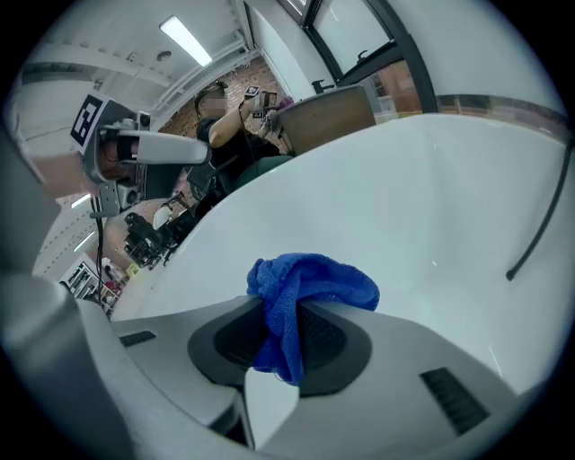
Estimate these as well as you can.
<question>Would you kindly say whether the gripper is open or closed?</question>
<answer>The gripper is closed on a piece of blue fabric.</answer>
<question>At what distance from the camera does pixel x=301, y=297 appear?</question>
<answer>It's about 90 mm away.</answer>
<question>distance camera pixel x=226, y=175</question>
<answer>About 687 mm from the camera.</answer>
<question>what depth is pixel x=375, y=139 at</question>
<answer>Roughly 248 mm from the viewpoint.</answer>
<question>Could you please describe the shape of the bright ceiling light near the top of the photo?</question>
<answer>It is a long, narrow rectangle.</answer>
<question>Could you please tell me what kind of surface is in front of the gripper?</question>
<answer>A smooth, glossy white surface.</answer>
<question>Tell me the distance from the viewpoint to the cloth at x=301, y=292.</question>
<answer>It's 92 mm away.</answer>
